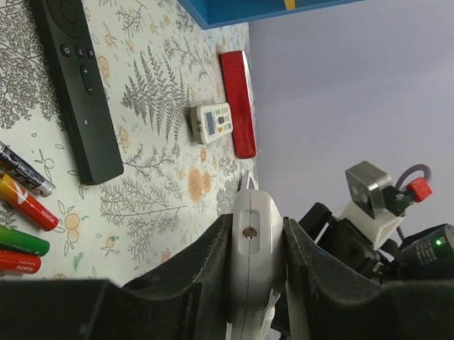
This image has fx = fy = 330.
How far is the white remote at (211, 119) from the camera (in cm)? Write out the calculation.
Real span ≈ 4.6 cm
Endpoints: (209, 105), (214, 139)
Apparent span = √((214 − 209)² + (139 − 105)²) = 34 px
Depth = focal length × real span ÷ apparent span = 330 × 4.6 ÷ 34 = 44.6 cm
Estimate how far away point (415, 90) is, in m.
0.771
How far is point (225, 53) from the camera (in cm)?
55.8
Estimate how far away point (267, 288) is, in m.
0.114
